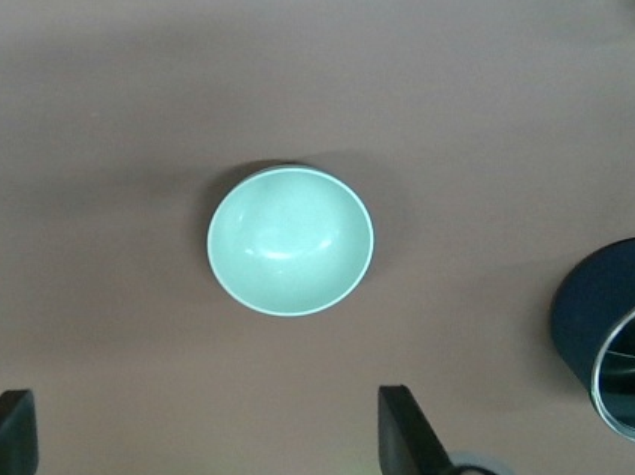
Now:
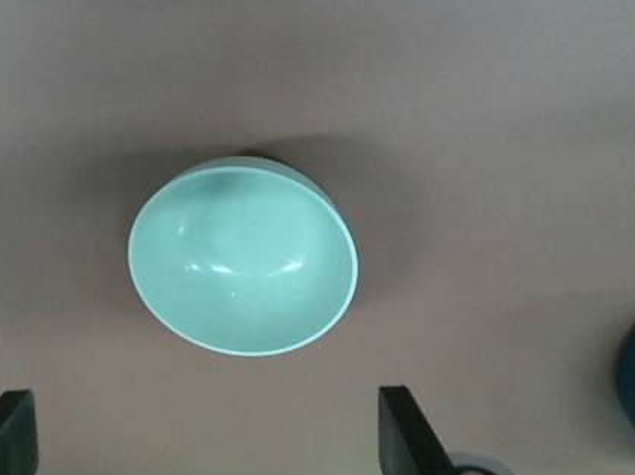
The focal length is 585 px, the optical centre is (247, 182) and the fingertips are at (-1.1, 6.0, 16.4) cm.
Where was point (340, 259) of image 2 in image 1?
[361, 236]
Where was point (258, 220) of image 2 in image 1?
[298, 210]
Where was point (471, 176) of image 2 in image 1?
[444, 177]
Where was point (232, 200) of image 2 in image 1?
[280, 195]
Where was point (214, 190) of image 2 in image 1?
[267, 188]
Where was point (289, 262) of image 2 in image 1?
[321, 241]
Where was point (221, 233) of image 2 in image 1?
[270, 221]
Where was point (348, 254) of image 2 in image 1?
[367, 232]
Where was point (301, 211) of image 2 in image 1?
[332, 201]
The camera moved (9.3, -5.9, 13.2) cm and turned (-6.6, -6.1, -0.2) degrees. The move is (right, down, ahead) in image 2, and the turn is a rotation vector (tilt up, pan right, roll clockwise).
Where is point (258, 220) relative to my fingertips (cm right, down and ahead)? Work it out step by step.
Same point in image 1: (298, 210)
Lens distortion: small
With the camera's turn undone = (298, 210) rotated by (6.6, 6.1, 0.2) degrees = (362, 143)
Shift in x = 362 - 258 = 104 px
Pixels from centre = 362 - 247 = 115 px
Depth = (focal length * move right - pixels from centre * move ahead) / shift = (585 * 9.3 - 115 * 13.2) / 104 = (5440.5 - 1518) / 104 = 3922.5 / 104 = 37.7 cm
Right of the camera = (x - centre x) * depth / focal length = (258 - 247) * 37.7 / 585 = 0.7 cm
Down from the camera = (y - centre y) * depth / focal length = (220 - 182) * 37.7 / 585 = 2.4 cm
Offset = (right, down, depth) - fingertips = (0.7, 2.4, 37.7) - (-1.1, 6.0, 16.4) = (1.8, -3.6, 21.3) cm
If I closed now, would that point be between the fingertips? no
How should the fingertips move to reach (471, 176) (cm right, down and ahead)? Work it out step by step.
Same point in image 1: (444, 177)
Lens distortion: small
With the camera's turn undone = (444, 177) rotated by (6.6, 6.1, 0.2) degrees = (518, 108)
Shift in y = 108 - 176 = -68 px
Pixels from centre = 108 - 182 = -74 px
Depth = (focal length * move down - pixels from centre * move ahead) / shift = (585 * (-5.9) - (-74) * 13.2) / (-68) = (-3451.5 - (-976.8)) / (-68) = -2474.7 / (-68) = 36.4 cm
Right of the camera = (x - centre x) * depth / focal length = (471 - 247) * 36.4 / 585 = 13.9 cm
Down from the camera = (y - centre y) * depth / focal length = (176 - 182) * 36.4 / 585 = -0.4 cm
Offset = (right, down, depth) - fingertips = (13.9, -0.4, 36.4) - (-1.1, 6.0, 16.4) = (15.0, -6.4, 20.0) cm
If I closed now, would that point be between the fingertips? no
